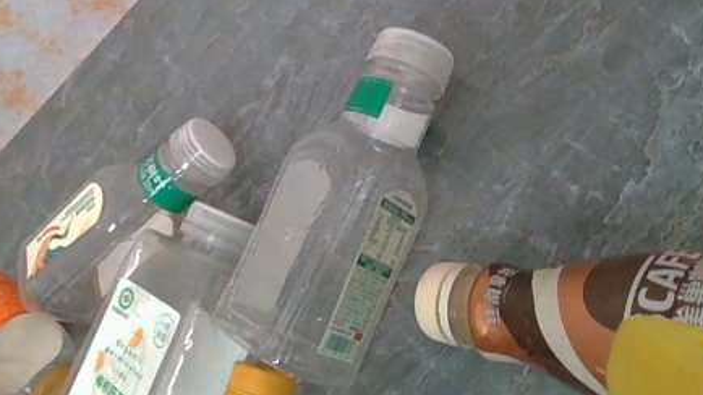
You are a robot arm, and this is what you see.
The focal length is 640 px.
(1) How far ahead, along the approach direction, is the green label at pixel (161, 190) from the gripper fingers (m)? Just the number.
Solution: 0.247
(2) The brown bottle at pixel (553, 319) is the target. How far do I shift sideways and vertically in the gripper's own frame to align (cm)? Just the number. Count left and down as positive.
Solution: (-8.4, 7.8)
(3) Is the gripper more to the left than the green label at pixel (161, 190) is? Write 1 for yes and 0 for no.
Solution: 0
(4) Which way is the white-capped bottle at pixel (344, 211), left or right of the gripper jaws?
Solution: right
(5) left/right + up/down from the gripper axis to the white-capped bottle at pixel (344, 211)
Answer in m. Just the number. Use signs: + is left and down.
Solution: (-0.022, 0.083)
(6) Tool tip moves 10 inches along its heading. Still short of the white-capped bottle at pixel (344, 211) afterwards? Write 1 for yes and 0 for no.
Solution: 0
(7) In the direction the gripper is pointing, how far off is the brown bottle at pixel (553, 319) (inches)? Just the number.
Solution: 3.3
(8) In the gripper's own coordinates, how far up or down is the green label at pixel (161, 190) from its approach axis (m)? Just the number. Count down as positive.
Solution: 0.135
